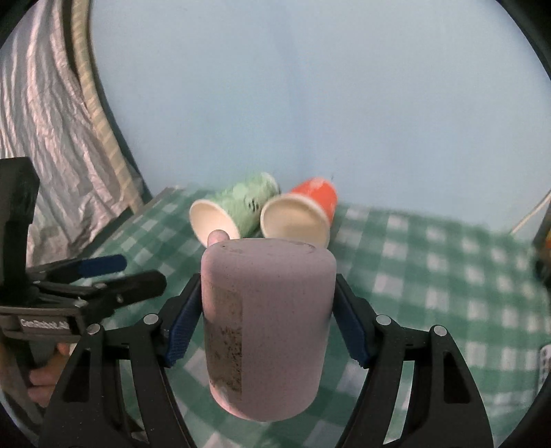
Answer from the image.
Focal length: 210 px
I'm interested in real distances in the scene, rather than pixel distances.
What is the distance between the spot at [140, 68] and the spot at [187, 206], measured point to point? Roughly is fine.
35 cm
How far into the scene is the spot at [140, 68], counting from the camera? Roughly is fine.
31 cm
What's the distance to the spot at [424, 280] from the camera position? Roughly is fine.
20 cm
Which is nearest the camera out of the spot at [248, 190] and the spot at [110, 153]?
The spot at [248, 190]
